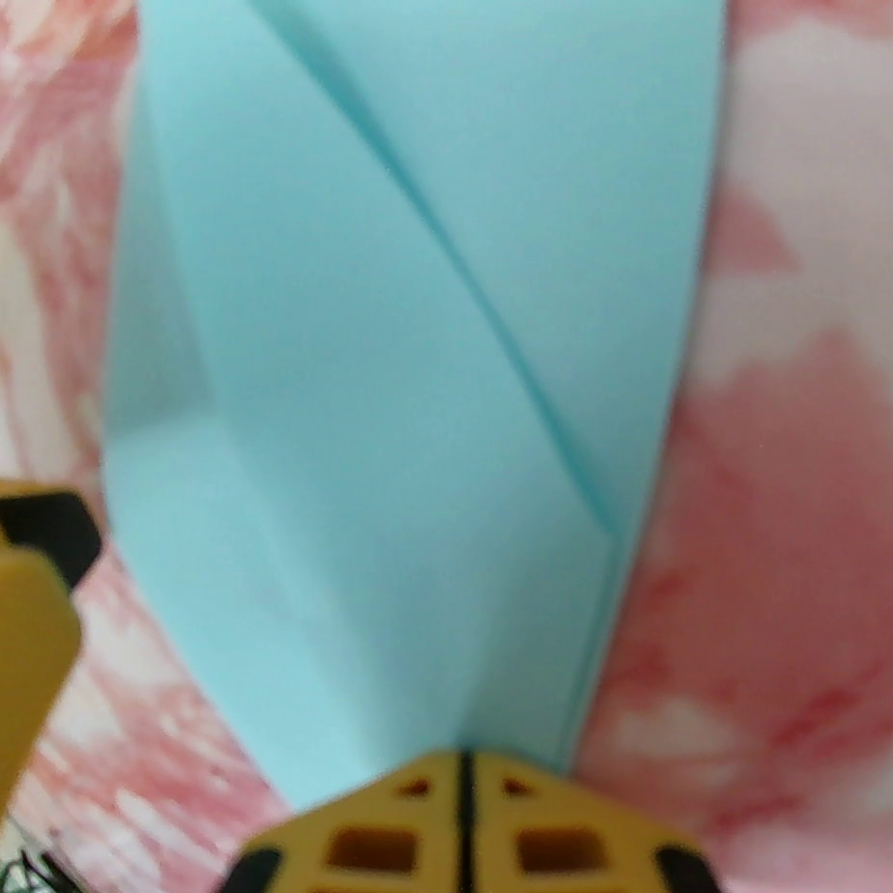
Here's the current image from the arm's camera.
> Measure the gap from the fingertips to the paper plane. Answer in cm.
~6.2 cm
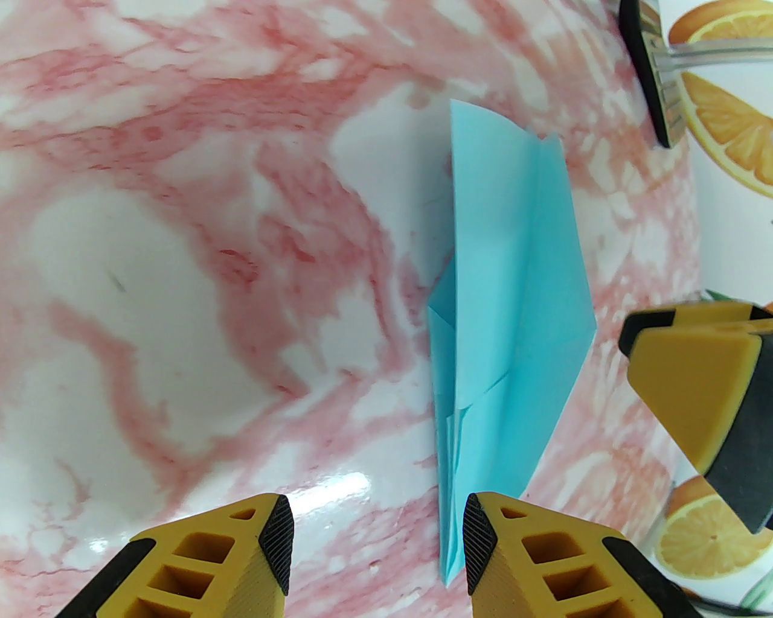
> Measure the gap from the fingertips to the plane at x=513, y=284. Answer in cm.
~9.6 cm
